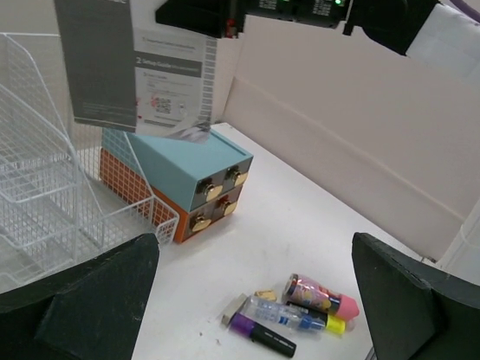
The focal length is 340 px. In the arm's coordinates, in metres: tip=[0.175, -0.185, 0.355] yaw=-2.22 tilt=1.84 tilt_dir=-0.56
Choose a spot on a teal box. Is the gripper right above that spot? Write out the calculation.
Teal box: pixel (191, 172)
Going straight down, the gripper lands: below the image
Offset right in the image ≈ -0.052 m
Offset up in the image ≈ 0.356 m
Image right, in the arm's axes = (cos(yaw), sin(yaw)) = (cos(-2.22), sin(-2.22)) = (-0.605, -0.797)
Image up, in the arm's axes = (-sin(yaw), cos(yaw)) = (0.797, -0.605)
Move = offset right × image right + offset up × image up = -0.052 × (-0.605, -0.797) + 0.356 × (0.797, -0.605) = (0.315, -0.174) m
New position = tip + move = (0.175, -0.185) + (0.315, -0.174) = (0.490, -0.359) m
Length of the move = √(0.315² + (-0.174)²) = 0.360 m
Lined up (within 0.02 m)? 0.360 ≥ 0.02, so no
